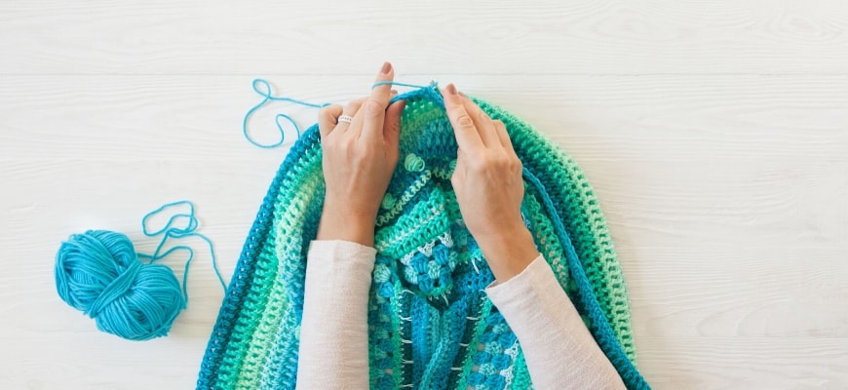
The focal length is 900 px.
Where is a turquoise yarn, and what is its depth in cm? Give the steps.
Location: (130, 279)
Edges: (59, 296), (213, 250)
Span in the image = sqrt((213 - 59)^2 + (296 - 250)^2) = 161 px
True span: about 17.0 cm
Depth = focal length * true span / span in the image = 900 * 17.0 / 161 = 95.0 cm
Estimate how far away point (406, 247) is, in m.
0.957
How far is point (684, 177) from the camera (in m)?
1.014
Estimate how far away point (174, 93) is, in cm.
100.7
